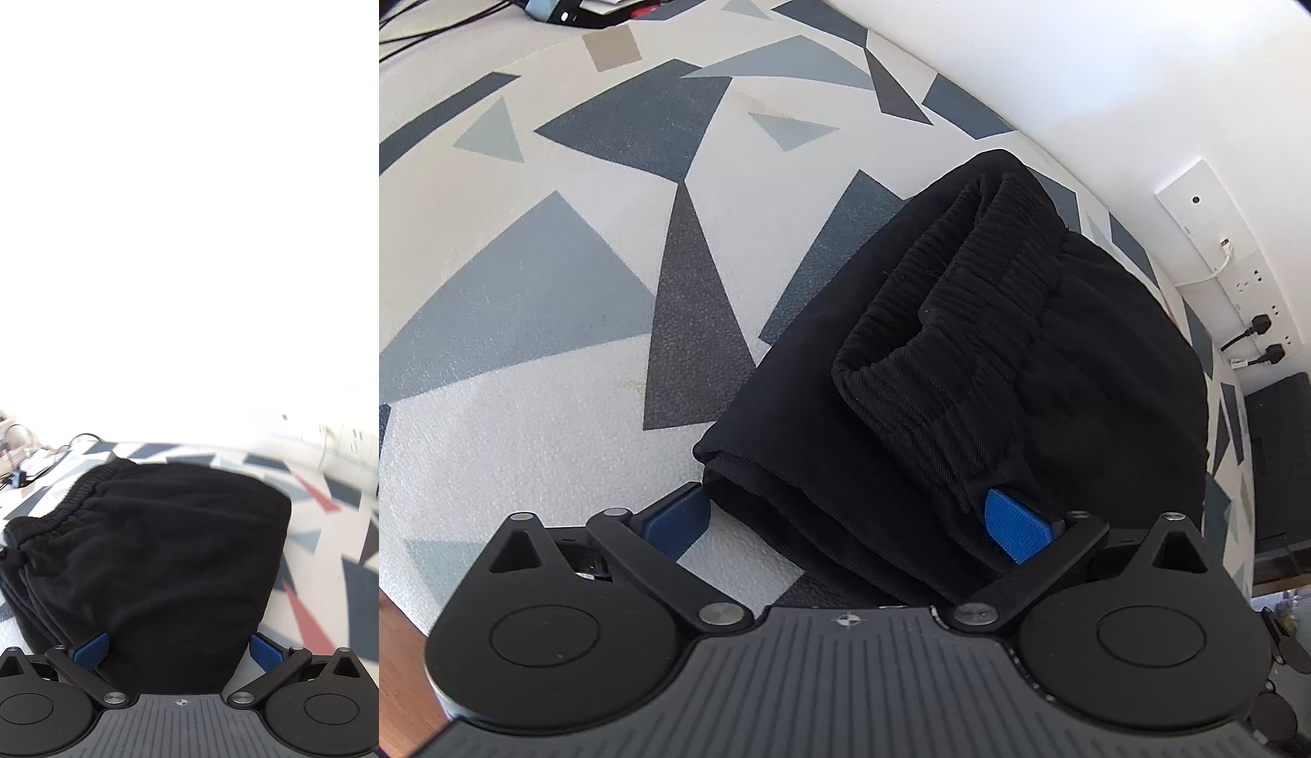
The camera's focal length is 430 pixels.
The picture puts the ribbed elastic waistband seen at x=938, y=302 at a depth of seventeen centimetres.
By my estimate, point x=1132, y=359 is twenty-one centimetres from the camera.
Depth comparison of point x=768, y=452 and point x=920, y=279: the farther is point x=920, y=279.
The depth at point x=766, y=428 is fourteen centimetres.
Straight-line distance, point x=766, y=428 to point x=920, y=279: nine centimetres.
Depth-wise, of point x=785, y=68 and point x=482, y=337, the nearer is point x=482, y=337.
